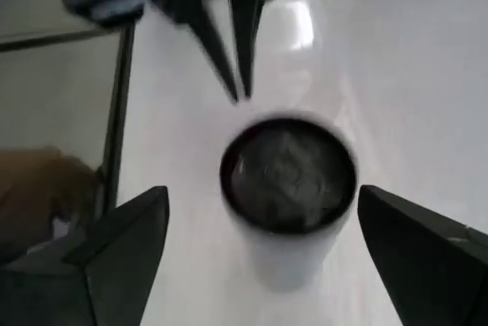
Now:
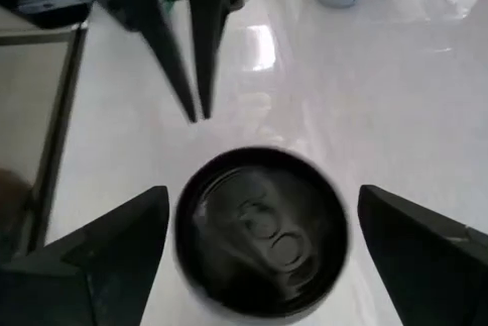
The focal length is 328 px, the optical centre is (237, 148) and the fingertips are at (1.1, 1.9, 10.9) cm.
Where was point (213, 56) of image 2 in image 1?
[251, 46]
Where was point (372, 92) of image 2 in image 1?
[408, 61]
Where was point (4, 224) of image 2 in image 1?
[80, 196]
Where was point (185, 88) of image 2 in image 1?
[228, 75]
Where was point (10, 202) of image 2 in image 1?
[78, 183]
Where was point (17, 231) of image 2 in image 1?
[93, 200]
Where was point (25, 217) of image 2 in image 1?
[98, 188]
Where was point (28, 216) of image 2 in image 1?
[100, 188]
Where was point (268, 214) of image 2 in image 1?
[294, 166]
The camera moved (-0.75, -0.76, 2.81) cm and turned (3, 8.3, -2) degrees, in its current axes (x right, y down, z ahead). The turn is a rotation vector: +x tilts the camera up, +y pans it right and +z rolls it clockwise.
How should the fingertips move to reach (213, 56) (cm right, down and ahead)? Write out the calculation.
In image 1: (251, 46)
Lens distortion: small
With the camera's turn undone = (251, 46) rotated by (-3, -8.3, 2) degrees = (207, 64)
Parallax in y = 64 − 56 = 8 px, too small to triangulate
Estimated depth ≈ 16.1 cm
Right of the camera = (x − centre x) × depth ÷ focal length = (213 − 237) × 16.1 ÷ 328 = -1.2 cm
Down from the camera = (y − centre y) × depth ÷ focal length = (56 − 148) × 16.1 ÷ 328 = -4.5 cm
From the fingertips = (right, down, depth) − fingertips = (-1.2, -4.5, 16.1) − (1.1, 1.9, 10.9) = (-2.3, -6.4, 5.2) cm
Between the fingers? no
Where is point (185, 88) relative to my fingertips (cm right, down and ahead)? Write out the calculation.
In image 1: (228, 75)
Lens distortion: small
With the camera's turn undone = (228, 75) rotated by (-3, -8.3, 2) degrees = (183, 91)
Parallax in y = 91 − 88 = 3 px, too small to triangulate
Estimated depth ≈ 16.9 cm
Right of the camera = (x − centre x) × depth ÷ focal length = (185 − 237) × 16.9 ÷ 328 = -2.7 cm
Down from the camera = (y − centre y) × depth ÷ focal length = (88 − 148) × 16.9 ÷ 328 = -3.1 cm
From the fingertips = (right, down, depth) − fingertips = (-2.7, -3.1, 16.9) − (1.1, 1.9, 10.9) = (-3.8, -5.0, 6.0) cm
Between the fingers? no
